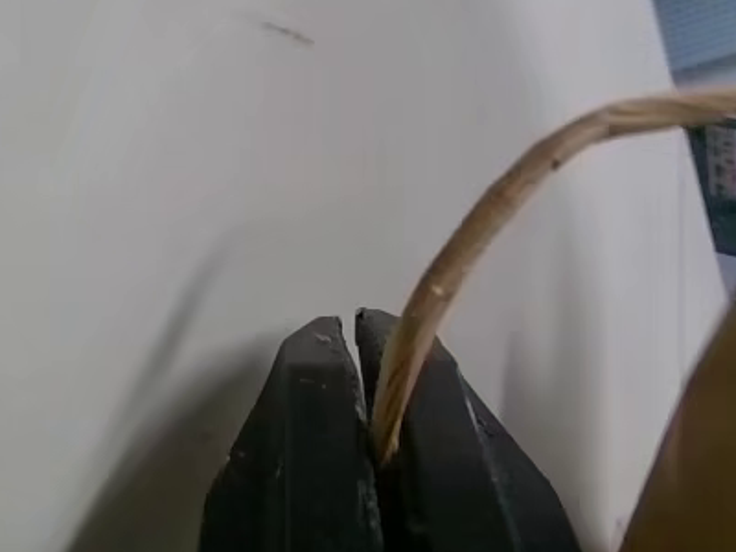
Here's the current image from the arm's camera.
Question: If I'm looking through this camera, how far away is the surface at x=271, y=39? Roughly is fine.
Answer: ~12 centimeters.

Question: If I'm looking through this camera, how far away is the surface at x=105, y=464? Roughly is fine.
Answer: ~8 centimeters.

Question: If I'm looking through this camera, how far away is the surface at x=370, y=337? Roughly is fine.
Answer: ~8 centimeters.

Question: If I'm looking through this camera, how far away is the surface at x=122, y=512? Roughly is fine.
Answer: ~8 centimeters.

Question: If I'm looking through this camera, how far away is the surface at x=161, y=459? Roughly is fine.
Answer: ~9 centimeters.

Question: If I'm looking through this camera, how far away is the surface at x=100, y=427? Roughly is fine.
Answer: ~8 centimeters.

